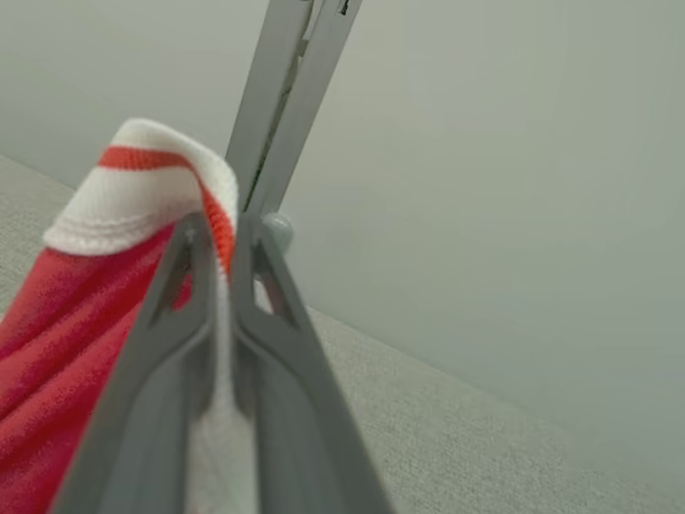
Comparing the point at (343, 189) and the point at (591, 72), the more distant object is the point at (343, 189).
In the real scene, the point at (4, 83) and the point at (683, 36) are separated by 66 centimetres, point to point.
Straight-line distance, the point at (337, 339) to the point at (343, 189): 27 centimetres.
